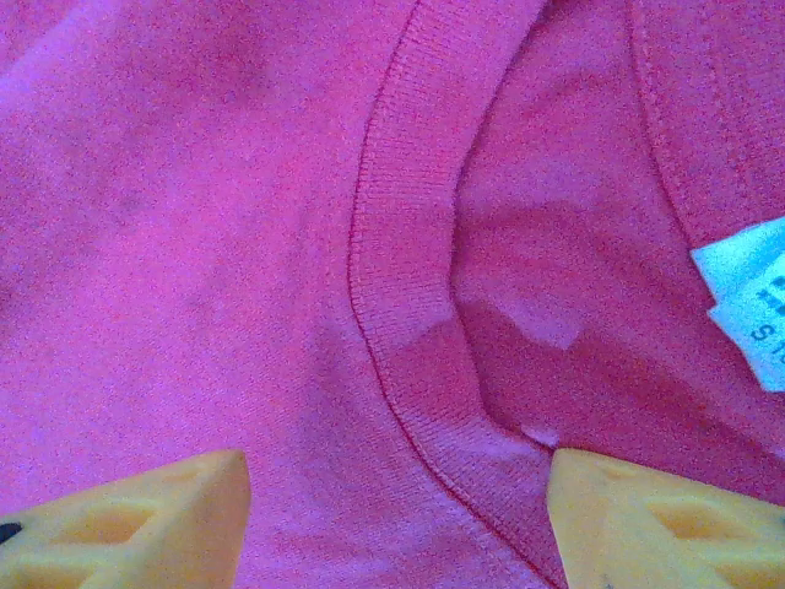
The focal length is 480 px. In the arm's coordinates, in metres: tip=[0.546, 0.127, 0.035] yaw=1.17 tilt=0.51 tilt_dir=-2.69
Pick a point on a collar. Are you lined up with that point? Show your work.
Collar: at (393, 282)
Spot straight below the gripper: (410, 457)
Gap right in the picture ≈ -0.003 m
Gap up in the picture ≈ 0.037 m
Picture right, in the arm's axes = (cos(yaw), sin(yaw)) = (cos(1.17), sin(1.17)) = (0.390, 0.921)
Picture up, in the arm's axes = (-sin(yaw), cos(yaw)) = (-0.921, 0.390)
Move = gap right × picture right + gap up × picture up = -0.003 × (0.390, 0.921) + 0.037 × (-0.921, 0.390) = (-0.035, 0.012) m
Goal = tip + move = (0.546, 0.127) + (-0.035, 0.012) = (0.511, 0.139) m
Distance to move = √((-0.035)² + 0.012²) = 0.037 m
Lined up (within 0.02 m)? 0.037 ≥ 0.02, so no
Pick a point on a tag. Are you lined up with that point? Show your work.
Tag: at (748, 301)
Spot straight below the gripper: (410, 457)
Gap right in the picture ≈ 0.058 m
Gap up in the picture ≈ 0.035 m
Picture right, in the arm's axes = (cos(yaw), sin(yaw)) = (cos(1.17), sin(1.17)) = (0.390, 0.921)
Picture up, in the arm's axes = (-sin(yaw), cos(yaw)) = (-0.921, 0.390)
Move = gap right × picture right + gap up × picture up = 0.058 × (0.390, 0.921) + 0.035 × (-0.921, 0.390) = (-0.010, 0.067) m
Goal = tip + move = (0.546, 0.127) + (-0.010, 0.067) = (0.536, 0.194) m
Distance to move = √((-0.010)² + 0.067²) = 0.068 m
Lined up (within 0.02 m)? 0.068 ≥ 0.02, so no
